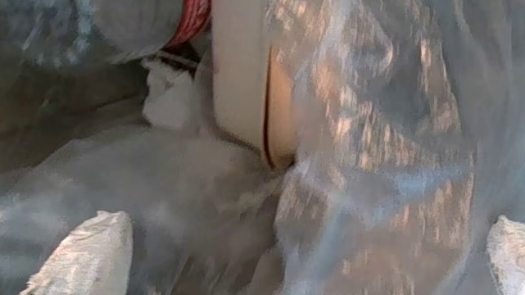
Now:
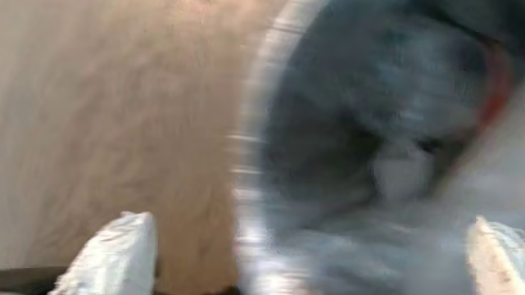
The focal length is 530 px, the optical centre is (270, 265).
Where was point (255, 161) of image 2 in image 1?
out of view
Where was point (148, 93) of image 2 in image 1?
out of view
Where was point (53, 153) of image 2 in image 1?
out of view
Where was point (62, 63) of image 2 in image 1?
out of view
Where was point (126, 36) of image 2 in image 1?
out of view
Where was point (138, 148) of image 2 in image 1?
out of view
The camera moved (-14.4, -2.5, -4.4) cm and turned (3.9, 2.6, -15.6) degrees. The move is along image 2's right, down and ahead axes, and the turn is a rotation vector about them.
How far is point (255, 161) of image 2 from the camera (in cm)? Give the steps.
In image 1: out of view, so can't triangulate
Estimated depth ≈ 22.6 cm
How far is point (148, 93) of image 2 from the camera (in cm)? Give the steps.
In image 1: out of view, so can't triangulate
Estimated depth ≈ 59.2 cm
